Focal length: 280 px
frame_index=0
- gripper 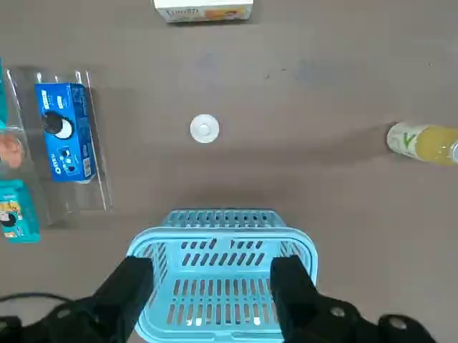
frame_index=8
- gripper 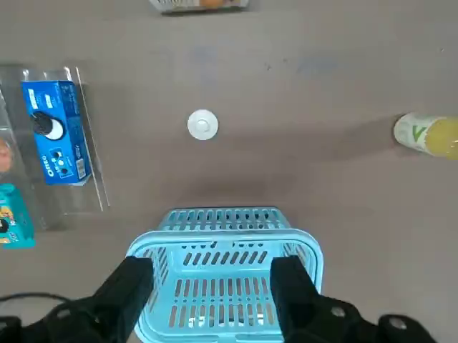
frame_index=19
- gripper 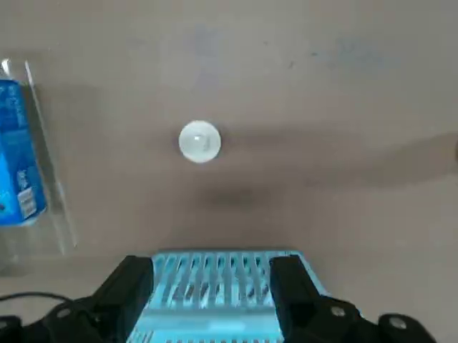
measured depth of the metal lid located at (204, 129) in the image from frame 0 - 56.6 centimeters
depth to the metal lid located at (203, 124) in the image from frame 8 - 53.8 centimeters
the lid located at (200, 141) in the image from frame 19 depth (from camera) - 39.7 centimeters
